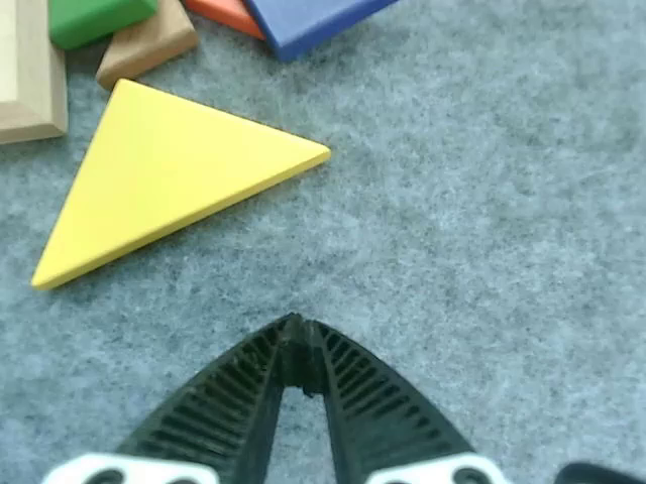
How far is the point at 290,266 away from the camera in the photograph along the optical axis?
0.142 m

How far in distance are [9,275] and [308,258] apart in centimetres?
9.1

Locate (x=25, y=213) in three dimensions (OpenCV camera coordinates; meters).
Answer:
(-0.096, -0.009, 0.142)

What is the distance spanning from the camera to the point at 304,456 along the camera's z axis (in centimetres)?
13.3

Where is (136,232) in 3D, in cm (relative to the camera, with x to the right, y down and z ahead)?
(-5.7, -0.3, 13.1)

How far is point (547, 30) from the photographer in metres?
0.157

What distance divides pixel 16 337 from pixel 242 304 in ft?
0.221

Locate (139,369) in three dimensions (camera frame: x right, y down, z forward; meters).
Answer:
(-0.058, 0.038, 0.135)

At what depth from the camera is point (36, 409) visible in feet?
0.435

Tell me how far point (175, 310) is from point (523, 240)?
11.1 centimetres

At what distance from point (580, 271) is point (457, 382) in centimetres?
5.3

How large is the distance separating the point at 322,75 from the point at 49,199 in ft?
0.312

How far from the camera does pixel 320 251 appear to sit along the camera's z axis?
143mm

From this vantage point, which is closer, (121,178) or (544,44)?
(121,178)

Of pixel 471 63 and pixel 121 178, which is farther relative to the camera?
pixel 471 63

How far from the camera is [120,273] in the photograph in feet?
0.459

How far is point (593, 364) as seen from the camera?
14.0cm

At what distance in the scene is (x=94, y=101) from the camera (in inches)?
5.83

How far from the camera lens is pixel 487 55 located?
15.5cm

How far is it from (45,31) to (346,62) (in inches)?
3.72

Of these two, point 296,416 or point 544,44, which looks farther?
point 544,44
